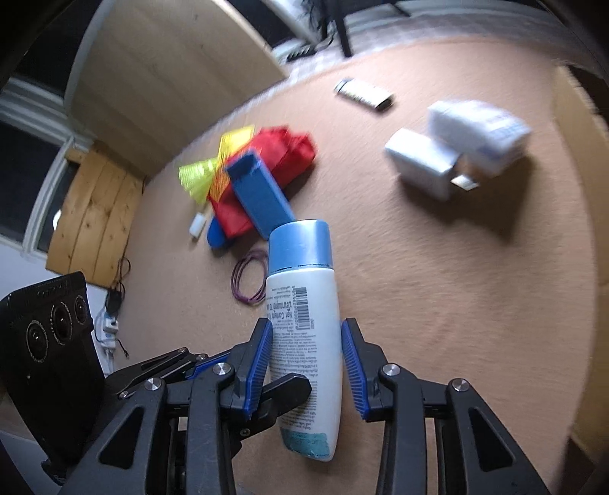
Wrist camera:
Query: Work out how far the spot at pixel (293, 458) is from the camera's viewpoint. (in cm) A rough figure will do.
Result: ~14 cm
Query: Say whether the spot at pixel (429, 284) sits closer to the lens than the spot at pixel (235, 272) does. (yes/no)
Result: Yes
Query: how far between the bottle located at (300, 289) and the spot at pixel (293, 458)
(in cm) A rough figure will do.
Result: ~14 cm
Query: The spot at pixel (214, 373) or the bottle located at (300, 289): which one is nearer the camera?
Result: The spot at pixel (214, 373)
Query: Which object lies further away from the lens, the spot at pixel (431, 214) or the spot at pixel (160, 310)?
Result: The spot at pixel (160, 310)
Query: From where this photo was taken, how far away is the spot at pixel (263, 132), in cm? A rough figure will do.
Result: ~22 cm
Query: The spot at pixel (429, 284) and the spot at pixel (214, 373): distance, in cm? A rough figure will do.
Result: ~12 cm
